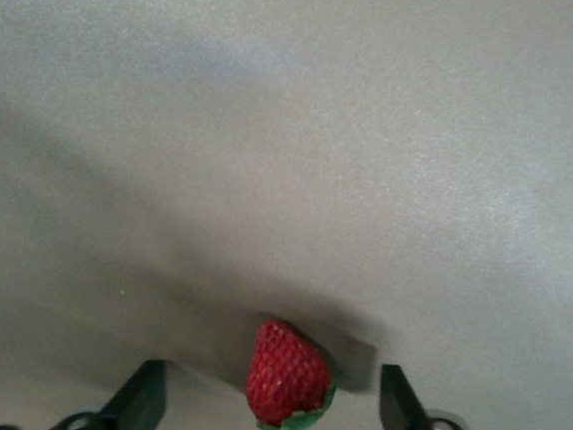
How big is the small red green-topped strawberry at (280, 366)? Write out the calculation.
Real size: about 3.7 cm
Edges: (262, 324), (306, 427)
Size in the image = sqrt((306 - 262)^2 + (427 - 324)^2) = 112 px
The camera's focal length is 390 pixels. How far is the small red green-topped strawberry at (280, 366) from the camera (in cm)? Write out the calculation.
Depth = focal length * real size / size in the image = 390 * 3.7 / 112 = 12.9 cm
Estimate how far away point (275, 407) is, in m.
0.122
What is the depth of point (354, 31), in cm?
11.9
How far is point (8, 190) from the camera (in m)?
0.125
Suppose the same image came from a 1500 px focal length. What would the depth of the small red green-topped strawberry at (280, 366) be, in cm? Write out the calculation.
Depth = focal length * real size / size in the image = 1500 * 3.7 / 112 = 49.6 cm
